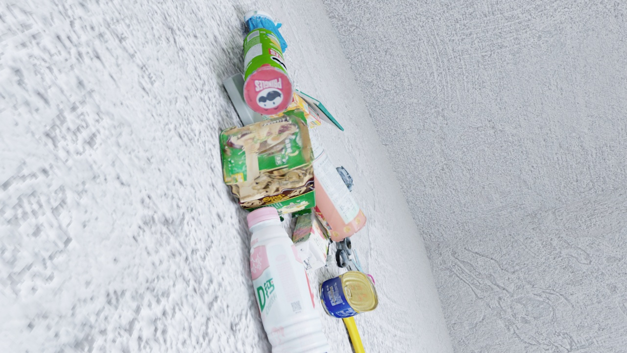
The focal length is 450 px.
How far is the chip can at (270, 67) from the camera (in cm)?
73.0
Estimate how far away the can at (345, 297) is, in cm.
80.3
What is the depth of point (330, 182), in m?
0.680
